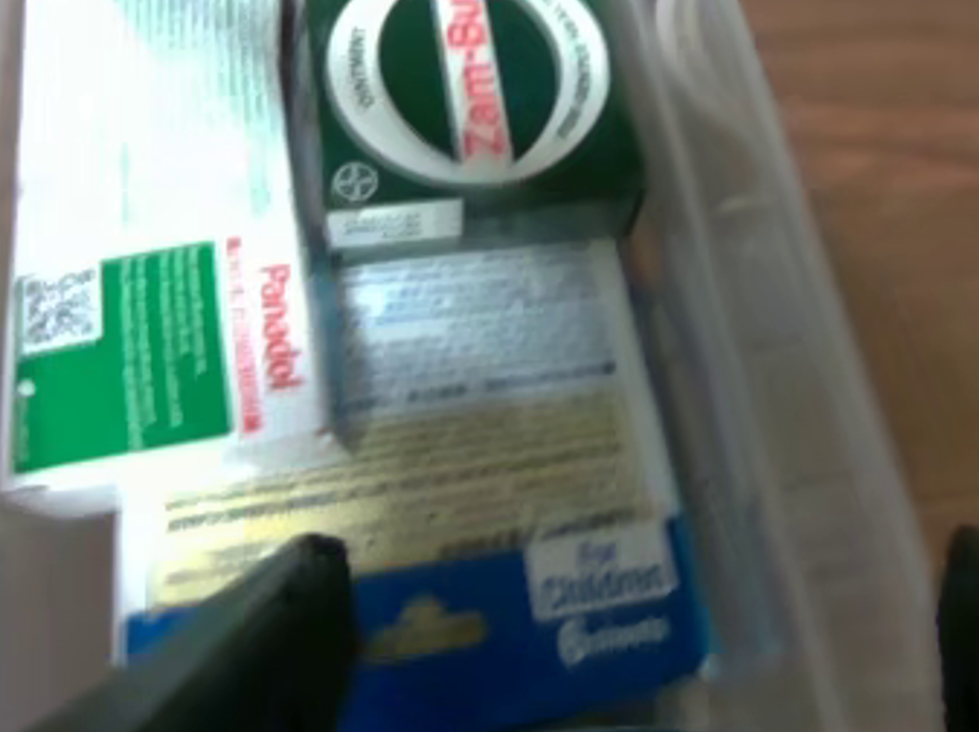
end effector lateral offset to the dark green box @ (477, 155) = left: 1 inch
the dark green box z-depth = 7 inches
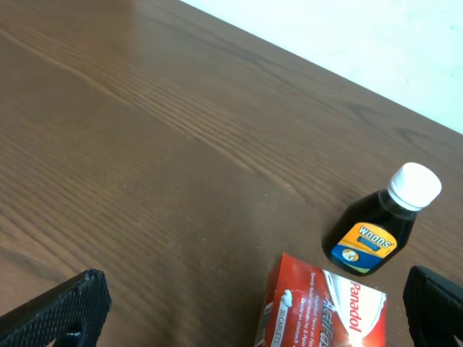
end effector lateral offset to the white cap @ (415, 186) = right: 4 inches
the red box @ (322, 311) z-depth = 8 inches
